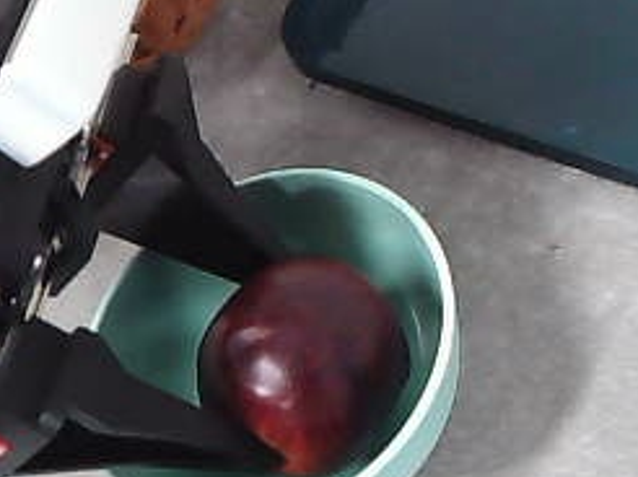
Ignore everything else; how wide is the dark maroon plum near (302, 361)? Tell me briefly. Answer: 5.4 cm
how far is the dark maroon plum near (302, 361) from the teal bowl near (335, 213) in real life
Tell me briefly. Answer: Looks like 6.1 cm.
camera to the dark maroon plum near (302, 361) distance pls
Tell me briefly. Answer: Roughly 30.6 cm.
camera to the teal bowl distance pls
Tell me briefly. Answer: Roughly 34.5 cm.
